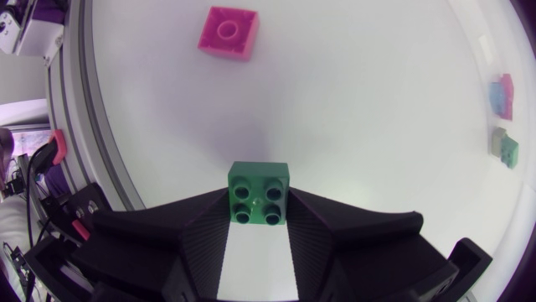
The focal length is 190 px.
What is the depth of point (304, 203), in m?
0.07
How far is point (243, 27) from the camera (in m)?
0.10
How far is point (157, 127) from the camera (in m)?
0.14
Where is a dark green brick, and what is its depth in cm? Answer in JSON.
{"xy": [259, 192], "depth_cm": 9.6}
